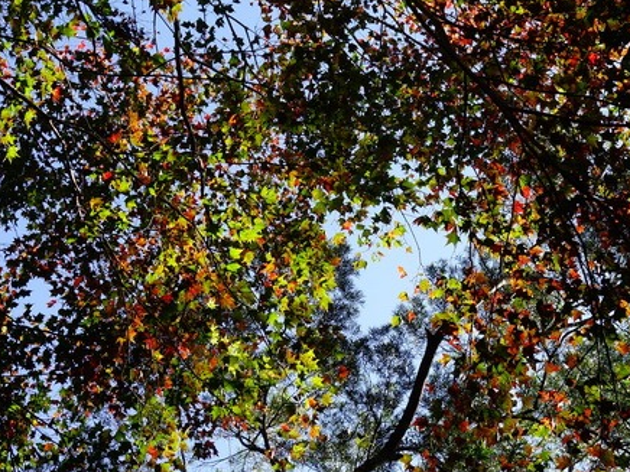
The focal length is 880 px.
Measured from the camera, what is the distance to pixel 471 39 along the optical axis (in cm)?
707

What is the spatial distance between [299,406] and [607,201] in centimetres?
687

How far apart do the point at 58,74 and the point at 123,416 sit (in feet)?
11.4

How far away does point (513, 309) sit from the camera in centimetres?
785

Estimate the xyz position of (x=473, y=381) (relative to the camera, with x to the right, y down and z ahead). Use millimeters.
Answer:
(1274, 1170, 7046)

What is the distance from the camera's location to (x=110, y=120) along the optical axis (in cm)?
914

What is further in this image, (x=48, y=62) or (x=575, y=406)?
(x=48, y=62)

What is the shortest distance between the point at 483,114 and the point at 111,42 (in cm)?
344

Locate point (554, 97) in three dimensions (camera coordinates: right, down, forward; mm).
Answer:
(2159, -1250, 7725)

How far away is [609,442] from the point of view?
6616 mm

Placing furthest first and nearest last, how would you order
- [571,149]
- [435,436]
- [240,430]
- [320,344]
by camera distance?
[240,430] → [320,344] → [435,436] → [571,149]

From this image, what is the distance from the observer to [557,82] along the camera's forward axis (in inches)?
292

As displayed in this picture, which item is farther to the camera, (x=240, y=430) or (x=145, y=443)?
(x=240, y=430)

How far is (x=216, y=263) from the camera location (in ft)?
26.1

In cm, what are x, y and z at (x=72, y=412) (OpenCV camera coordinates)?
(-228, 166, 868)

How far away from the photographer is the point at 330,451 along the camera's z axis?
18.0 m

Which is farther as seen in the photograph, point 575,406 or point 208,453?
point 208,453

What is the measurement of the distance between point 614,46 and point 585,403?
106 inches

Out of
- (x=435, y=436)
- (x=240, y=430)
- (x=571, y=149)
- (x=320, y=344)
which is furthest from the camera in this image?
(x=240, y=430)

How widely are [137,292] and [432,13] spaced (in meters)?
4.20

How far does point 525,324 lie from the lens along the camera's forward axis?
689 centimetres

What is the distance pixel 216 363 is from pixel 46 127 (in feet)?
8.66

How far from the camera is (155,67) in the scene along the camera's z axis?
8.31 m
